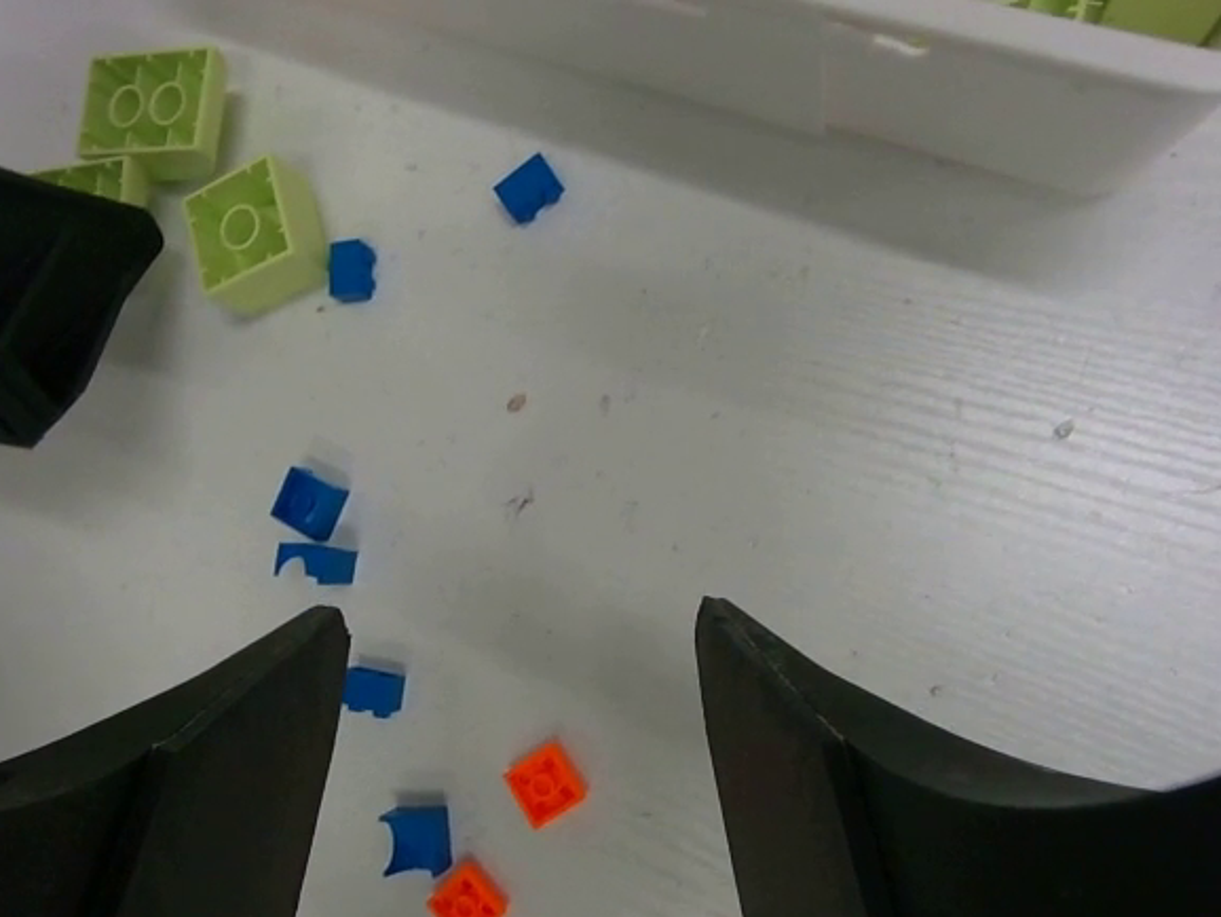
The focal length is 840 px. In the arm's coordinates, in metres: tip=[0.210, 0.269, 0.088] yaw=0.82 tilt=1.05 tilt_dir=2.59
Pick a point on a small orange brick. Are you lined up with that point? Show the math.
Small orange brick: at (467, 903)
Going straight down, the gripper lands at: (618, 623)
Gap right in the image ≈ -0.043 m
Gap up in the image ≈ -0.073 m
Image right, in the arm's axes = (cos(yaw), sin(yaw)) = (cos(0.82), sin(0.82)) = (0.682, 0.731)
Image up, in the arm's axes = (-sin(yaw), cos(yaw)) = (-0.731, 0.682)
Move = gap right × image right + gap up × image up = -0.043 × (0.682, 0.731) + (-0.073) × (-0.731, 0.682) = (0.024, -0.081) m
Goal = tip + move = (0.210, 0.269) + (0.024, -0.081) = (0.234, 0.188) m
Distance to move = √(0.024² + (-0.081)²) = 0.084 m
Lined up (within 0.02 m)? 0.084 ≥ 0.02, so no
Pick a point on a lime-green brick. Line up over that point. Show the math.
Lime-green brick: at (153, 104)
Going straight down, the gripper lands at: (618, 623)
Gap right in the image ≈ -0.130 m
Gap up in the image ≈ 0.155 m
Image right, in the arm's axes = (cos(yaw), sin(yaw)) = (cos(0.82), sin(0.82)) = (0.682, 0.731)
Image up, in the arm's axes = (-sin(yaw), cos(yaw)) = (-0.731, 0.682)
Move = gap right × image right + gap up × image up = -0.130 × (0.682, 0.731) + 0.155 × (-0.731, 0.682) = (-0.202, 0.011) m
Goal = tip + move = (0.210, 0.269) + (-0.202, 0.011) = (0.008, 0.280) m
Distance to move = √((-0.202)² + 0.011²) = 0.202 m
Lined up already (within 0.02 m)? 0.202 ≥ 0.02, so no
